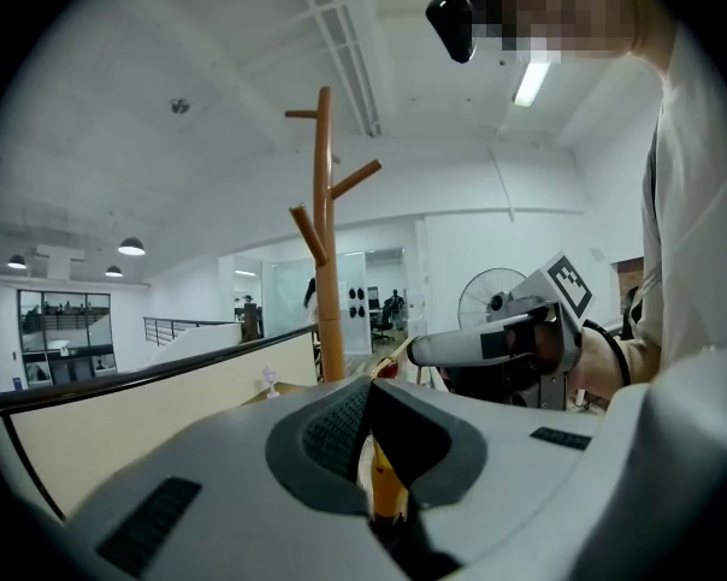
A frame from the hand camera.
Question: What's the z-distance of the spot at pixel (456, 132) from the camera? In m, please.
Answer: 1.77

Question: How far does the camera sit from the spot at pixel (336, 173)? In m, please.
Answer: 2.15

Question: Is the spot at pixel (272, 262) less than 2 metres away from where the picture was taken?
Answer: no

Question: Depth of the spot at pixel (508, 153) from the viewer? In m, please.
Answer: 1.62

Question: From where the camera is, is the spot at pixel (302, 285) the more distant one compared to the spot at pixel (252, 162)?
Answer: yes

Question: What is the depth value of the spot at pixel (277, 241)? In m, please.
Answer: 2.45

